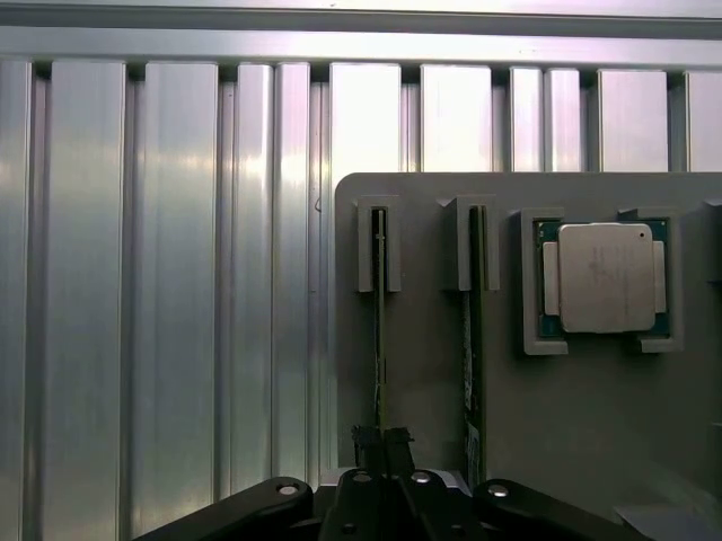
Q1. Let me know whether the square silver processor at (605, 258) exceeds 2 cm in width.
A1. yes

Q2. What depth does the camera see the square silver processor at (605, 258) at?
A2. It's roughly 0.17 m from the lens.

